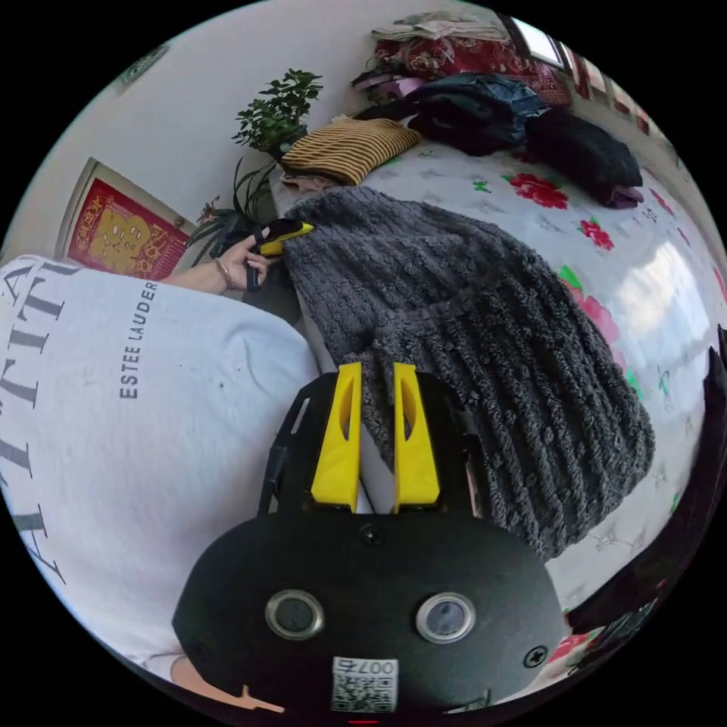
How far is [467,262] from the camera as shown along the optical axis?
288 mm

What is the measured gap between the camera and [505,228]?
0.34 metres

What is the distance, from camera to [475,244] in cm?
27.7

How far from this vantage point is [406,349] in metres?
0.28

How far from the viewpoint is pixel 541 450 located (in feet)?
0.57

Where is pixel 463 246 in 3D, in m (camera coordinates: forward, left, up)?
(0.292, -0.169, 0.203)

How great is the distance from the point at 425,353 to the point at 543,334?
0.15m

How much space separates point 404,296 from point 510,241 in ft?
0.64

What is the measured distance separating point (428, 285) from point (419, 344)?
110mm

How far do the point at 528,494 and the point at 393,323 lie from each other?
0.937 feet

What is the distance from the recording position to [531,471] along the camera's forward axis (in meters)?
0.18

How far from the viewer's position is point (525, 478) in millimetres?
179

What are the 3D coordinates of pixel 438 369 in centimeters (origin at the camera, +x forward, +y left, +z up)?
(26.4, -10.1, 0.1)

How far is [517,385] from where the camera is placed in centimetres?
20.7

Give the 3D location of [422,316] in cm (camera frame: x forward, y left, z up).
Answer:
(29.8, -9.1, 7.8)

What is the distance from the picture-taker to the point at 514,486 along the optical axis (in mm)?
184
